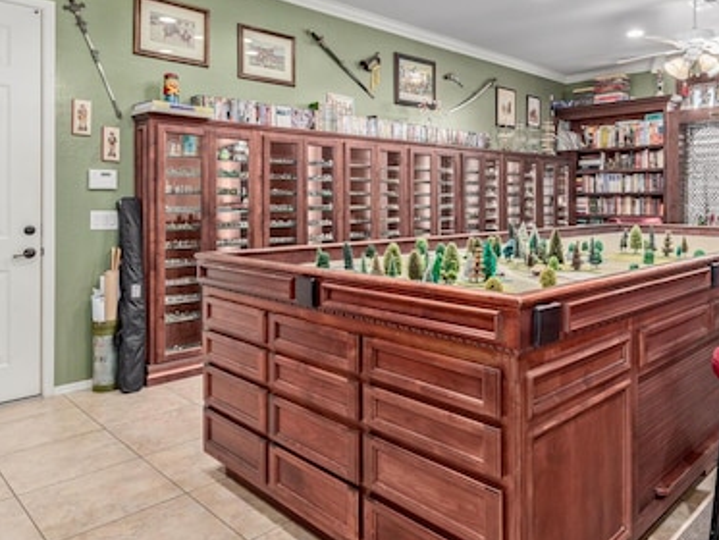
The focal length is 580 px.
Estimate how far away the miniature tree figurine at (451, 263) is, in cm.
210.9
